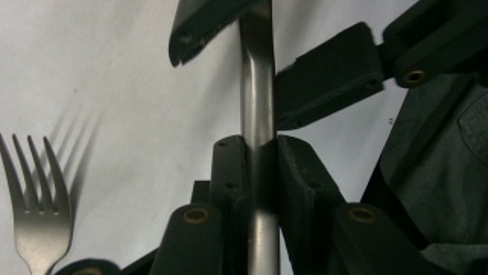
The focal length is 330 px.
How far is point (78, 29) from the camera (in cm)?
14.4
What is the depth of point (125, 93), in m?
0.147
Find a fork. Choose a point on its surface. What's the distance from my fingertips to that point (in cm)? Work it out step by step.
Where the fingertips would meet: pixel (260, 162), depth ≈ 11.4 cm
Fork: pixel (43, 219), depth ≈ 14.3 cm
Forward = object depth - fingertip depth = 14.3 - 11.4 = 2.9 cm
Right of the fingertips ≈ -9.2 cm
Down from the fingertips ≈ 2.7 cm
Straight-line distance = √(forward² + right² + down²) = √(2.9² + (-9.2)² + 2.7²) = 10.0 cm
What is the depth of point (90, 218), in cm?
14.6
